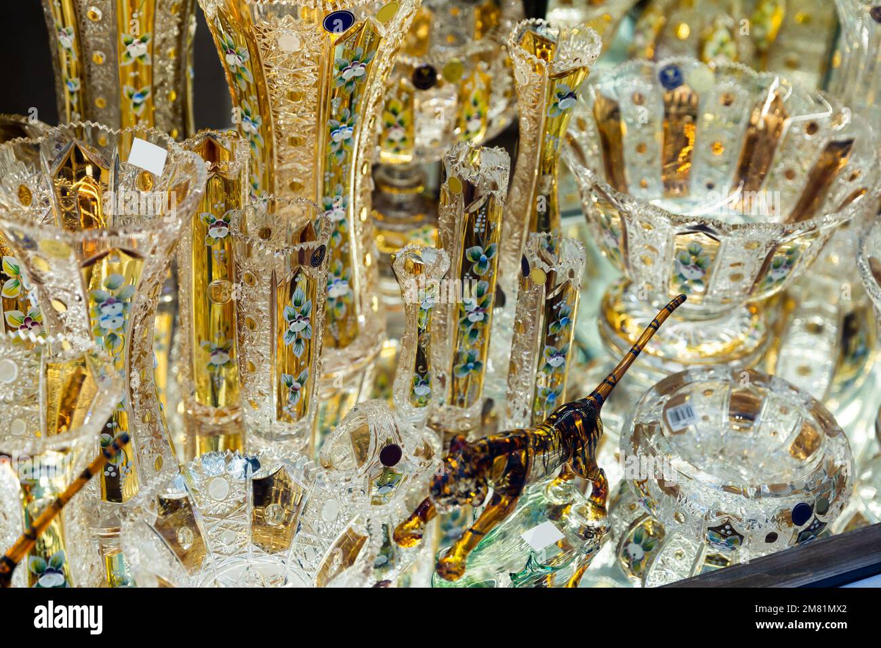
length of the gold gilded vase seen at (211,299) = 20.0 cm
the glass candy dish seen at (731,468) real width = 13.6 cm
range to the glass tiger tail seen at (634,352) = 102.9 cm
